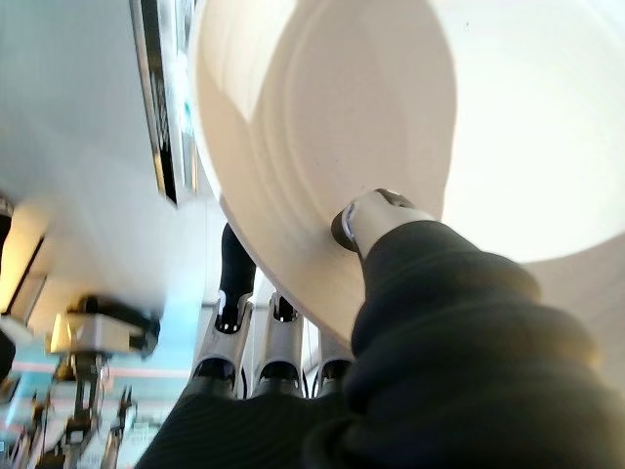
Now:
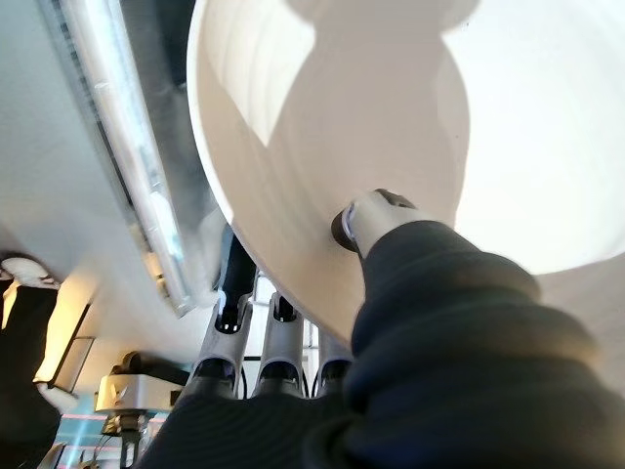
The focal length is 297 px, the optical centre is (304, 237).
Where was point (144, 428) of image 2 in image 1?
[101, 370]
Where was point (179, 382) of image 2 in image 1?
[138, 324]
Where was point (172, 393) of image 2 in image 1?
[131, 336]
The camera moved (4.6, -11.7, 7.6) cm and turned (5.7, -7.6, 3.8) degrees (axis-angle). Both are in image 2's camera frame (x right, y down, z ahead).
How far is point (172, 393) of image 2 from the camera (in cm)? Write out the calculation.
Match in image 1: (131, 336)
Lens distortion: small
Corrected for the turn = (131, 336) rotated by (-5.7, 7.6, -3.8) degrees = (182, 372)
Shift in y = 372 - 393 = -21 px
Pixels from centre = 372 - 237 = 135 px
Depth = (focal length * move down - pixels from centre * move ahead) / shift = (297 * (-11.7) - 135 * 7.6) / (-21) = (-3474.9 - 1026) / (-21) = -4500.9 / (-21) = 214.3 cm
